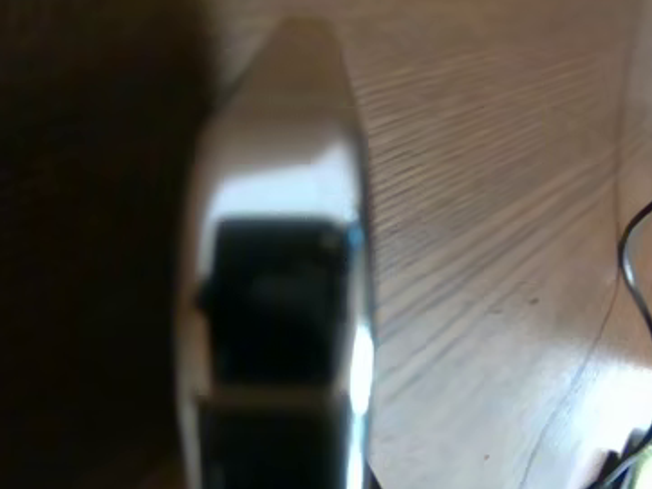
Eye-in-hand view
| nearest to cam (the spot at pixel 197,44|the spot at pixel 389,26) | spot at pixel 197,44 |
| the spot at pixel 558,119 distance to camera (millimetres) | 262 |
| the spot at pixel 42,448 distance to camera (millimetres) | 83 |
| sensor-to-spot at pixel 98,275 distance (millimetres) | 84 |
